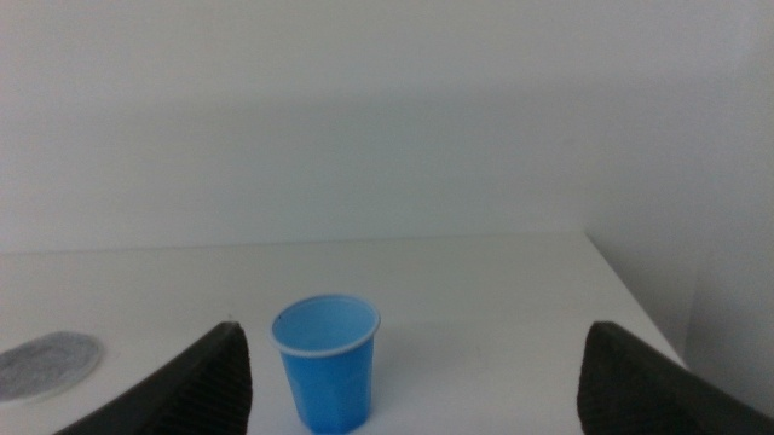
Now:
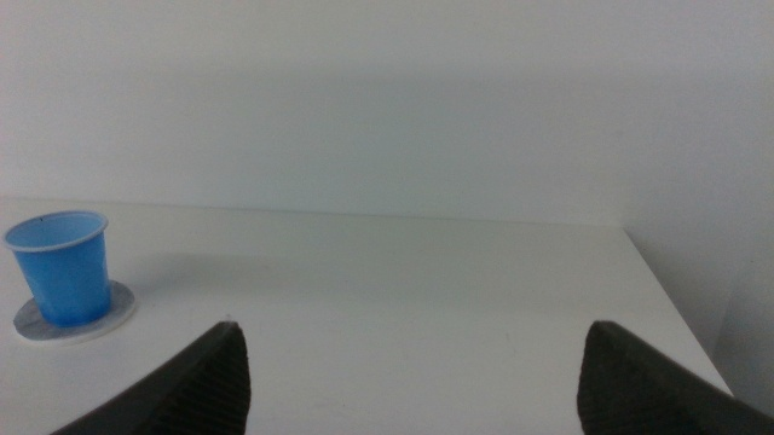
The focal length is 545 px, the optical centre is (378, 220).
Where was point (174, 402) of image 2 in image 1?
on the gripper
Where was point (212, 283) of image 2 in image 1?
[180, 326]
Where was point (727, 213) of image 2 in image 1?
[681, 208]
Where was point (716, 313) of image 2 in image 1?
[683, 306]
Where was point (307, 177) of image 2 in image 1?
[271, 209]
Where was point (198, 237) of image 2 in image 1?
[165, 280]
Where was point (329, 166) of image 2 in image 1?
[292, 197]
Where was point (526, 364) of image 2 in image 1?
[498, 376]
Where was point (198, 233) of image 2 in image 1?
[165, 277]
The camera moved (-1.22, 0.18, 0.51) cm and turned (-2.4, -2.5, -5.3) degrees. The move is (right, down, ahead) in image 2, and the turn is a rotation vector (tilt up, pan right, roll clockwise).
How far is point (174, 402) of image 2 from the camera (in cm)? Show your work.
In image 1: it moves with the camera, so can't triangulate
Depth by eye ≈ 8.3 cm
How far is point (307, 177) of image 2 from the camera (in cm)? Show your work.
In image 1: (271, 209)
Lens distortion: small
With the camera's turn undone = (271, 209) rotated by (2.4, 2.5, 5.3) degrees = (298, 178)
Shift in x = 298 - 307 = -9 px, too small to triangulate
Depth by eye ≈ 64.9 cm
